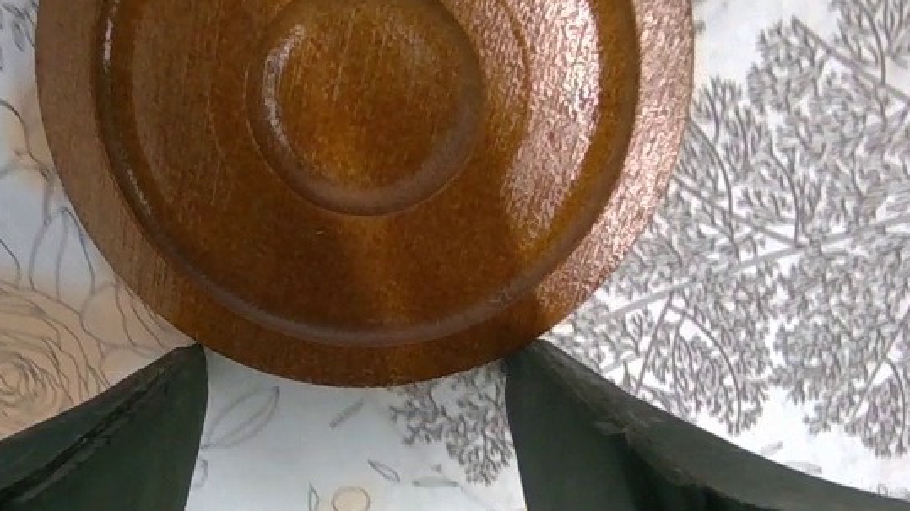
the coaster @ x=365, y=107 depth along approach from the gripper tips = 2 centimeters
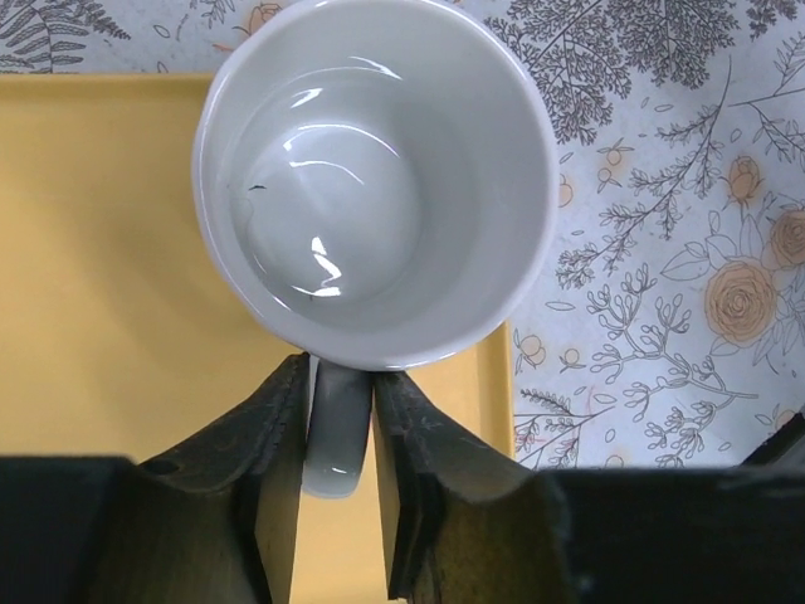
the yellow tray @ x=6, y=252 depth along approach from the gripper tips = 6 centimeters
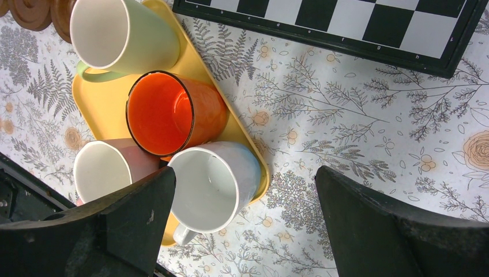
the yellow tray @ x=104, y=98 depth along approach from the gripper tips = 22 centimeters
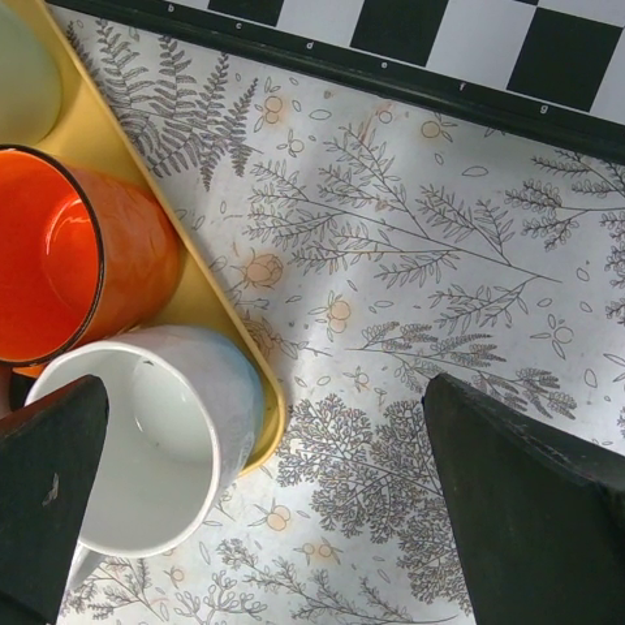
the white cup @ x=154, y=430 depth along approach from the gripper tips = 7 centimeters
